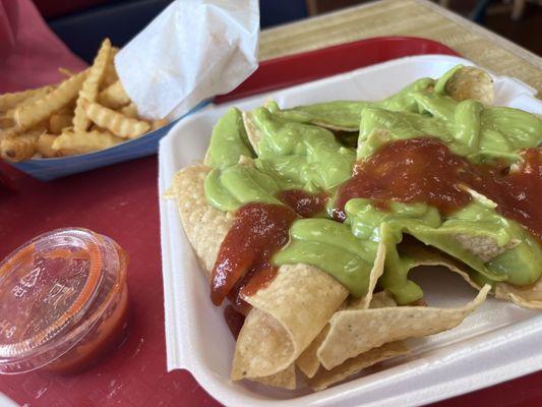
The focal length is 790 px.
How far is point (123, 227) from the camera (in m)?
0.56
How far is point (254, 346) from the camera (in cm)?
40.0
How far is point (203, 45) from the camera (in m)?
0.59
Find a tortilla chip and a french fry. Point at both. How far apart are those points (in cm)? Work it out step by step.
Tortilla chip: at (386, 328), depth ≈ 38.4 cm
French fry: at (92, 85), depth ≈ 60.1 cm
Offset across the image ≈ 24.5 cm
Depth offset = 60.1 - 38.4 = 21.7 cm
Distance = √(offset across the image² + depth offset²) = √(24.5² + 21.7²) = 32.7 cm
